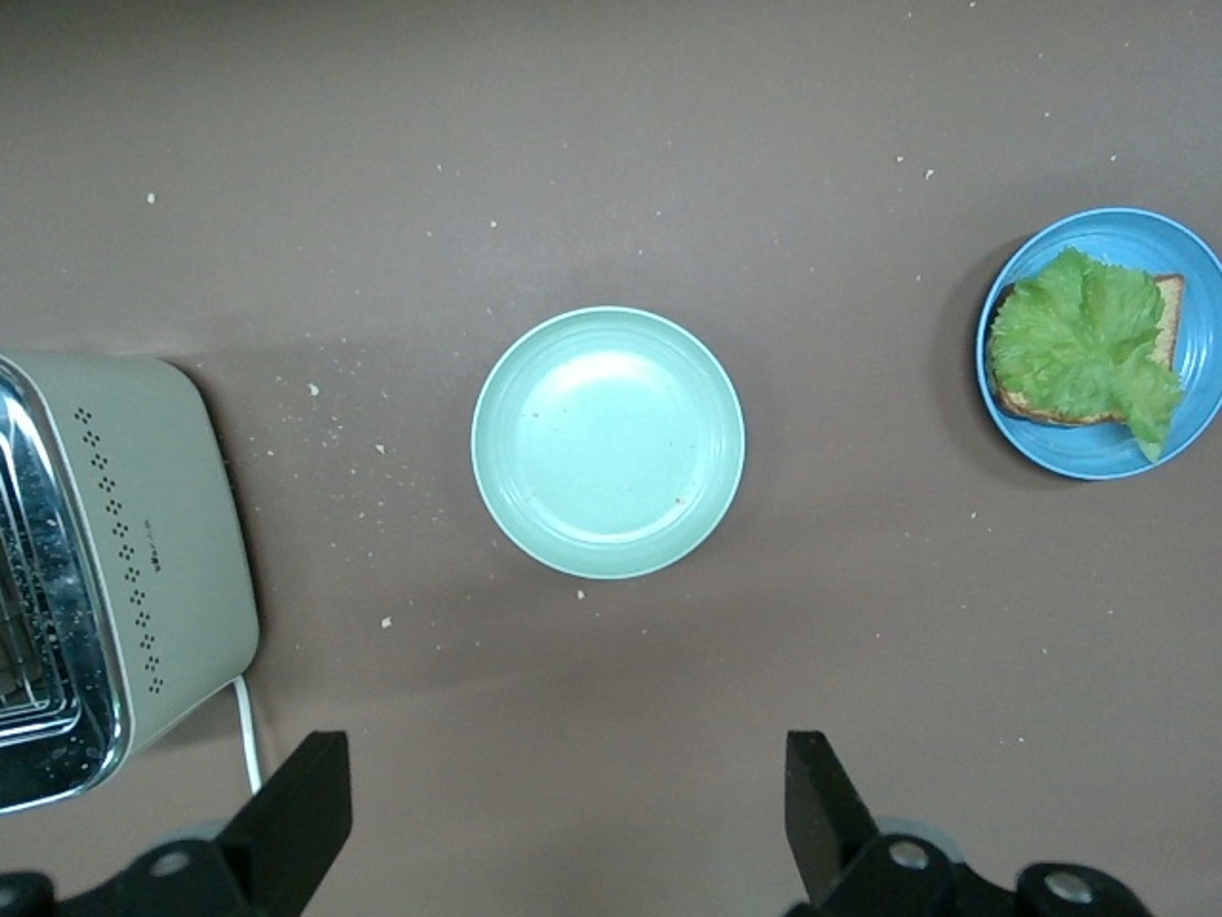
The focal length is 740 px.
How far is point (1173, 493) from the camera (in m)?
0.581
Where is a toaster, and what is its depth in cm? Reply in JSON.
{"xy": [128, 621], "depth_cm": 40.5}
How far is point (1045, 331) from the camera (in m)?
0.529
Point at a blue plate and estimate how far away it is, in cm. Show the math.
Location: (1127, 237)
Opposite edges: (1098, 211), (1098, 478)
Size in the image = 478 - 211 = 267 px
True size: about 19.9 cm
Distance = focal length * true size / size in the image = 740 * 19.9 / 267 = 55.2 cm
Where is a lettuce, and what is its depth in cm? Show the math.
Location: (1075, 325)
Opposite edges: (1003, 304), (1178, 379)
Size in the image = sqrt((1178 - 1003)^2 + (379 - 304)^2) = 190 px
True size: about 14.1 cm
Distance = focal length * true size / size in the image = 740 * 14.1 / 190 = 54.9 cm
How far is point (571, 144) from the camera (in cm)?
53.7
